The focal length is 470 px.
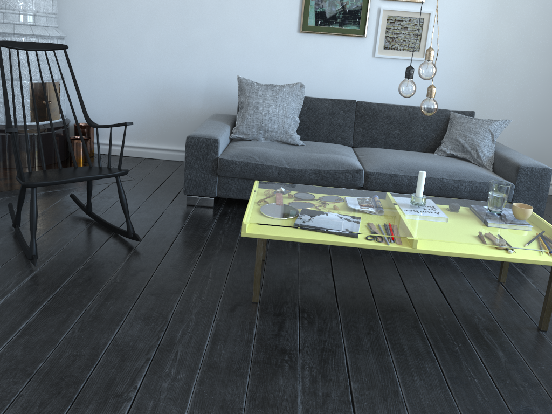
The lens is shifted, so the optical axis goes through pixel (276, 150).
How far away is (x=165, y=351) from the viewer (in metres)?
1.71

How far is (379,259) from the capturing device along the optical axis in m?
2.60

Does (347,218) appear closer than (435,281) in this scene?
No

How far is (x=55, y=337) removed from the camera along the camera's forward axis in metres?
1.74

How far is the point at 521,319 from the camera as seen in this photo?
2.12 metres

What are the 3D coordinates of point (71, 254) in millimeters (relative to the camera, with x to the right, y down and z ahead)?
(-1026, 521, 2382)

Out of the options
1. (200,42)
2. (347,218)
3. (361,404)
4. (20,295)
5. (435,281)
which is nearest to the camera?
(361,404)

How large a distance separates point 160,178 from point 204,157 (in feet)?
2.60

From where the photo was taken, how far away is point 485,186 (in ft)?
9.94

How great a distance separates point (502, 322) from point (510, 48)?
2.66 meters

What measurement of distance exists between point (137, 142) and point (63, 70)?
86 centimetres

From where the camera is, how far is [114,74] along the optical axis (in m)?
4.17

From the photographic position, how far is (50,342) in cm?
171

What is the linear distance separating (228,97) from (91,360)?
9.22 ft

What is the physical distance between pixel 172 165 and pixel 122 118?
64 centimetres

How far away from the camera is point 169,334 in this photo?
181cm

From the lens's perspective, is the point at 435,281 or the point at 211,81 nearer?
the point at 435,281

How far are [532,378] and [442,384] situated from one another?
36 centimetres

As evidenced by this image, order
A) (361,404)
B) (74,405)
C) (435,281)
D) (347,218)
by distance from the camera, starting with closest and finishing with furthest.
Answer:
(74,405), (361,404), (435,281), (347,218)

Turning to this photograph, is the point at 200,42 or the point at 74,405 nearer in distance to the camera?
the point at 74,405

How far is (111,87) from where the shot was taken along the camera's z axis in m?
4.20

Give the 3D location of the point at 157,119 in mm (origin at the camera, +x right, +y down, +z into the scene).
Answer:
(-1057, -277, 4240)

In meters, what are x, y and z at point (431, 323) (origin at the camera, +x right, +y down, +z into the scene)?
(0.67, 0.74, 2.03)
